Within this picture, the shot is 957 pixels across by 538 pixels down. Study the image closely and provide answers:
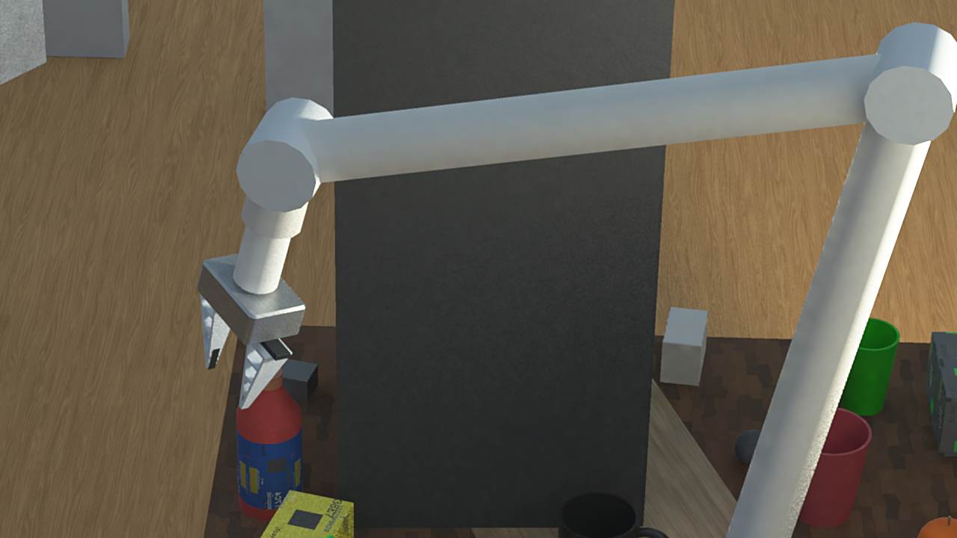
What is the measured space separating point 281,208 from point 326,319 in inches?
78.51

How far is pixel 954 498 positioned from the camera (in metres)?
3.06

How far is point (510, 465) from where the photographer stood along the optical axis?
2.96m

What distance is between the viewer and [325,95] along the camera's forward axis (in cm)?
496.0

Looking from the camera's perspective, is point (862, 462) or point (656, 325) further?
point (656, 325)

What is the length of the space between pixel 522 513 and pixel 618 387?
183 millimetres

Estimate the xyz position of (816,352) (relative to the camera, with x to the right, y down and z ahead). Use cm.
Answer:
(28.3, 7.0, 243.3)

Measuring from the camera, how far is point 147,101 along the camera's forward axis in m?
5.03

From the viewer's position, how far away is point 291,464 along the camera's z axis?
2.98 m

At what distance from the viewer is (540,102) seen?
239.2 centimetres

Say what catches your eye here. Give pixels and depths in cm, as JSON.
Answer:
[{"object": "bottle", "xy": [268, 450], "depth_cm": 295.7}, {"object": "cup", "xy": [871, 368], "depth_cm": 314.3}]

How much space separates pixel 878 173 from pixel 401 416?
0.75 meters

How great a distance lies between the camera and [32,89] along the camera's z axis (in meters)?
5.06

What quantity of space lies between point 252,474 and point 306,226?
1.74 m

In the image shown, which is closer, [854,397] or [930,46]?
[930,46]

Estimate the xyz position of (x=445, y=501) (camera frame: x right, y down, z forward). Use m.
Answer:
(-0.034, 0.239, 2.982)

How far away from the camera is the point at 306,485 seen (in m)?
3.06
